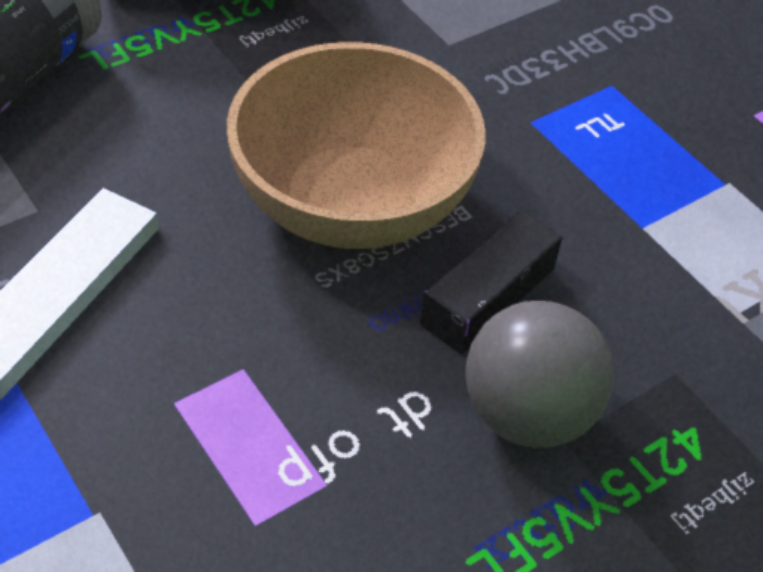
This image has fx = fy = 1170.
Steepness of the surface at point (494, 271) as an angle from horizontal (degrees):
0
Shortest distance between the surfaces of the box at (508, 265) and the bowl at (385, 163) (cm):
2
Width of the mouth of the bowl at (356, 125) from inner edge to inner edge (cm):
10
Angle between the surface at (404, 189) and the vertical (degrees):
90
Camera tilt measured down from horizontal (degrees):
51
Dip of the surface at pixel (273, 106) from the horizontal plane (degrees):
67
